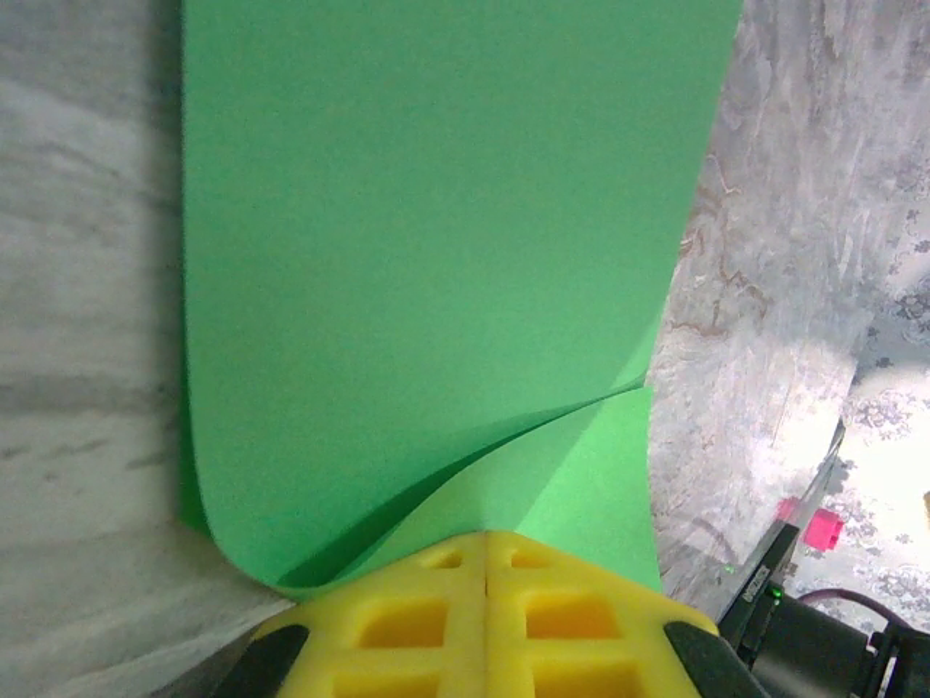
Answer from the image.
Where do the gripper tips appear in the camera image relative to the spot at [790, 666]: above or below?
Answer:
above
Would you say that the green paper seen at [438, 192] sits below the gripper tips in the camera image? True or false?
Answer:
false
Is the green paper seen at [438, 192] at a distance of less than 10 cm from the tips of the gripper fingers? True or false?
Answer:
true
